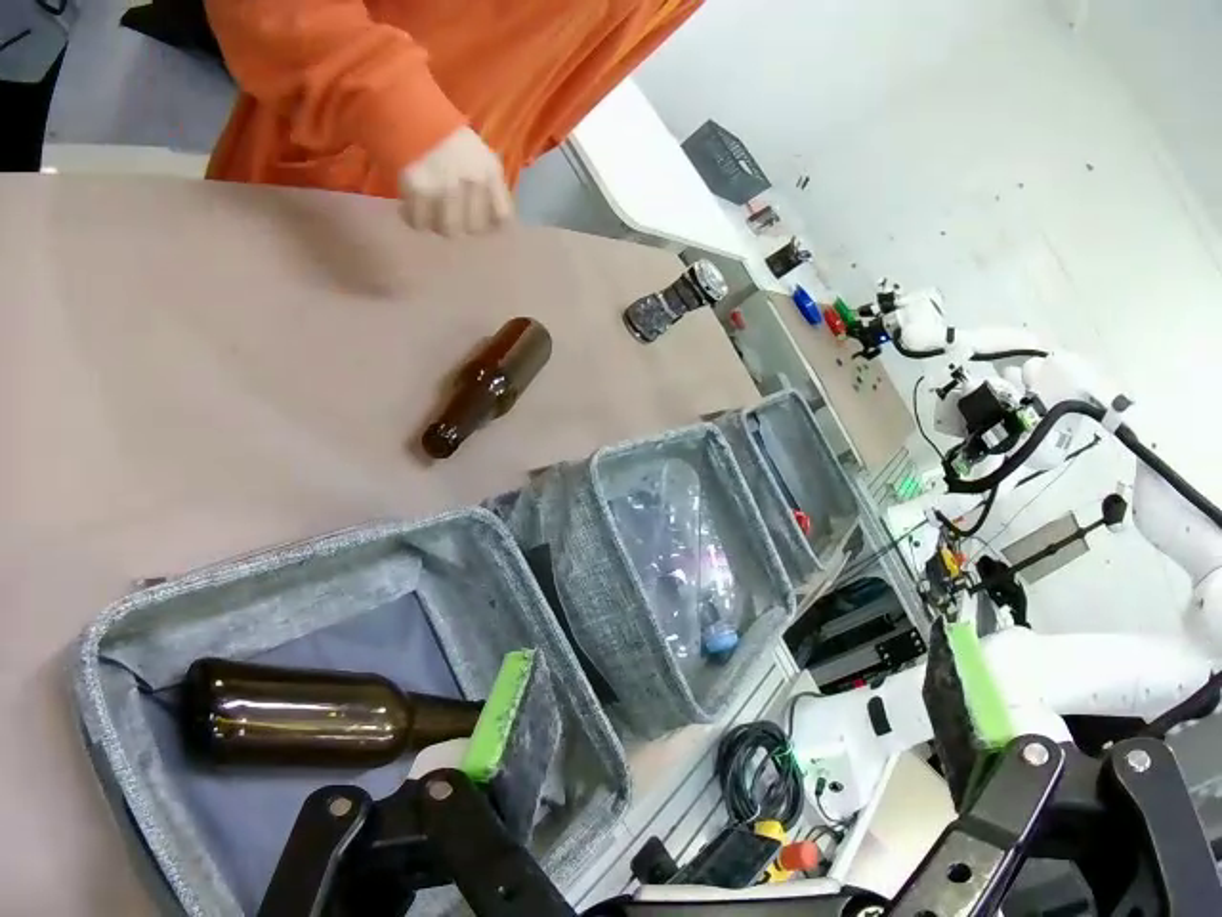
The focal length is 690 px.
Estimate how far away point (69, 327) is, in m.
0.33
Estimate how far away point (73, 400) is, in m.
0.32
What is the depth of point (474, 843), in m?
0.08
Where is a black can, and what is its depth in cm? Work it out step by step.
Location: (701, 285)
Edge pixels: (630, 331), (721, 272)
Span in pixels = √((721 − 630)² + (331 − 272)²) = 108 px
Physical span ≈ 14.1 cm
Depth = focal length × physical span ÷ span in pixels = 690 × 14.1 ÷ 108 = 90.1 cm
